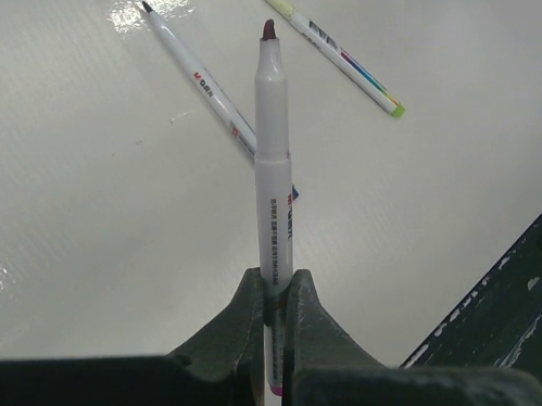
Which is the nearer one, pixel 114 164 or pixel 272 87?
pixel 272 87

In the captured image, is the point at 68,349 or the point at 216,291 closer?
the point at 68,349

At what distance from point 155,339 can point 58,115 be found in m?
0.122

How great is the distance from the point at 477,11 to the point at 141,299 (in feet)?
1.119

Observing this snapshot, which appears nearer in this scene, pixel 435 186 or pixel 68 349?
pixel 68 349

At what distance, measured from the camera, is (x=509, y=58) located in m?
0.355

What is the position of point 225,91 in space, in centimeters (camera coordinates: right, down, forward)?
(-2.6, -6.4, 24.8)

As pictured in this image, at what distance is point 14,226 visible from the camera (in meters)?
0.203

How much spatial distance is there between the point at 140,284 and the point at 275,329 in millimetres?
132

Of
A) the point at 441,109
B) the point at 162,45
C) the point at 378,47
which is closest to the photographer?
the point at 162,45

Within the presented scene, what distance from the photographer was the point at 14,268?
0.661 feet

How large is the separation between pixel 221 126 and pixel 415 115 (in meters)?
0.150

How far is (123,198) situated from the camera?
22.2 centimetres

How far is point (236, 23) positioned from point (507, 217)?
0.265 metres

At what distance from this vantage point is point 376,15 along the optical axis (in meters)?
0.297

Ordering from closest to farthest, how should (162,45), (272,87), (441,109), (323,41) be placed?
1. (272,87)
2. (162,45)
3. (323,41)
4. (441,109)

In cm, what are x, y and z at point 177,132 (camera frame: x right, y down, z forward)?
(-5.0, -3.8, 23.5)

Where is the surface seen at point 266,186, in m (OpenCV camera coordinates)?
(-0.001, -0.004, 0.113)

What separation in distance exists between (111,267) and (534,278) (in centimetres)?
33.5

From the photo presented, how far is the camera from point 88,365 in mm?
34

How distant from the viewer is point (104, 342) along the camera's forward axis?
0.214m

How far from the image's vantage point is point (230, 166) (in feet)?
0.806

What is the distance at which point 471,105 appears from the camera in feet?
1.087
